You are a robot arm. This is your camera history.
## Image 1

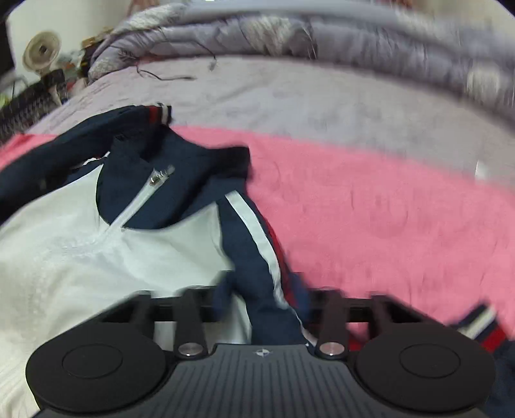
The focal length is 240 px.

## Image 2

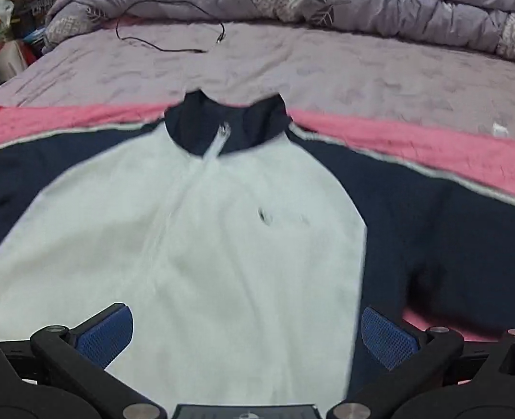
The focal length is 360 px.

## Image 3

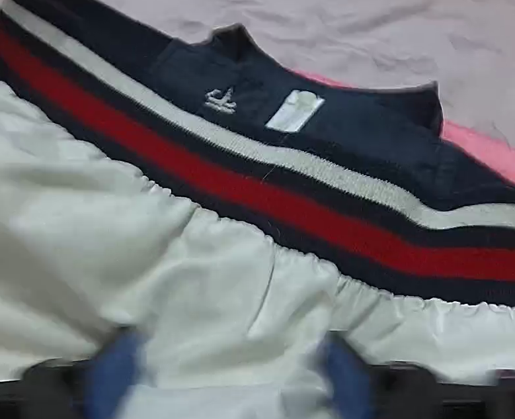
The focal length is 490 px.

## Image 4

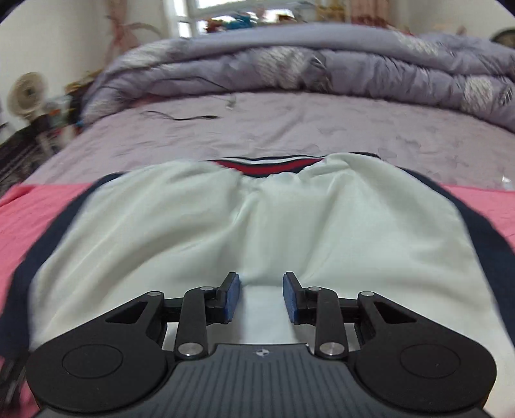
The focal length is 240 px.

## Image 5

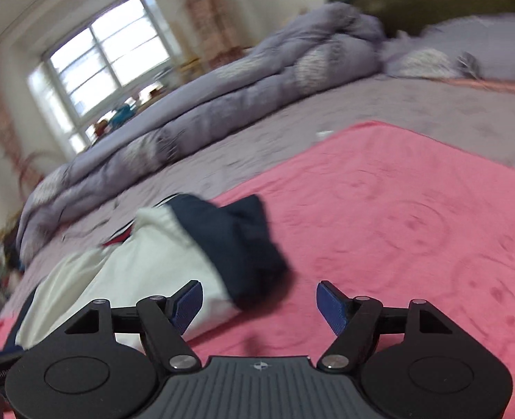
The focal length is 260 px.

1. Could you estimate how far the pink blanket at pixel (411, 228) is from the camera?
19.8 centimetres
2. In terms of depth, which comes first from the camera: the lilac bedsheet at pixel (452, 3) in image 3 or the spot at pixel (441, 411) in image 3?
the spot at pixel (441, 411) in image 3
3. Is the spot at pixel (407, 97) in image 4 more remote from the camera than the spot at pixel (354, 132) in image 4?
yes
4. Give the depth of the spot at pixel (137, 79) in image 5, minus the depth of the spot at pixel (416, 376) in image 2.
247.4 centimetres
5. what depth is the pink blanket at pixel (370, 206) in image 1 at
22.1 centimetres
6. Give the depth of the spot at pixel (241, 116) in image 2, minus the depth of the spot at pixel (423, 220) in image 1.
29.5 centimetres
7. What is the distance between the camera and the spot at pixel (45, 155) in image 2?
43.5 centimetres
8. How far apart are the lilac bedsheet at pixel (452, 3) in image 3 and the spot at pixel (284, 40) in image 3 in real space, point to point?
24.9 centimetres
